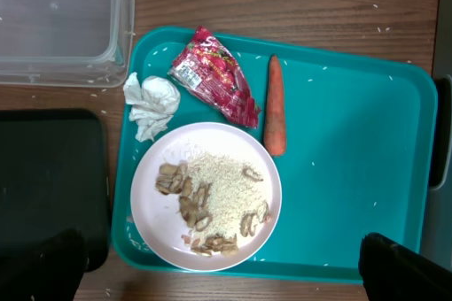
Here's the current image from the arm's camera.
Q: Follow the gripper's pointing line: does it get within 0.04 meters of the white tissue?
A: No
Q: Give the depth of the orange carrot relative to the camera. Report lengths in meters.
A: 0.356 meters
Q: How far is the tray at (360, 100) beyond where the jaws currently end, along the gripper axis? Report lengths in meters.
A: 0.309 meters
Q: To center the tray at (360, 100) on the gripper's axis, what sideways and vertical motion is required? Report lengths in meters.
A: 0.187 meters right; 0.049 meters down
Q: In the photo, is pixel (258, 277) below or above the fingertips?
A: Below
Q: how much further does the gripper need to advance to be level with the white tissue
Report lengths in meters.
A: 0.250 meters
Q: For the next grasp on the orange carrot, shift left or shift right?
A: Right
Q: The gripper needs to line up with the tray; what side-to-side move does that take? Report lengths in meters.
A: 0.187 meters right
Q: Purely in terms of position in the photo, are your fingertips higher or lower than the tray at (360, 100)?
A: Lower
